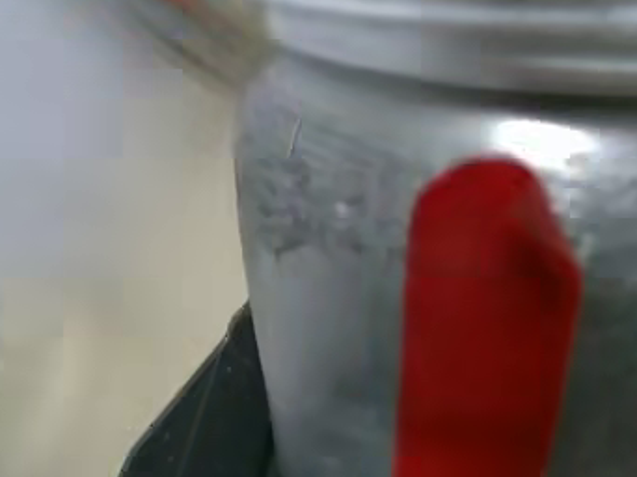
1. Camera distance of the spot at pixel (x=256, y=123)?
0.062 m.
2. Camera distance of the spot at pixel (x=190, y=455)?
0.063 m.
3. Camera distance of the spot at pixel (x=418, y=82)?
0.055 m.
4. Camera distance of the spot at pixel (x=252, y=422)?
0.065 m.
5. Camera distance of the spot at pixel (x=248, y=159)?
0.061 m.
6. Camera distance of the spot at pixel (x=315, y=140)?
0.057 m.
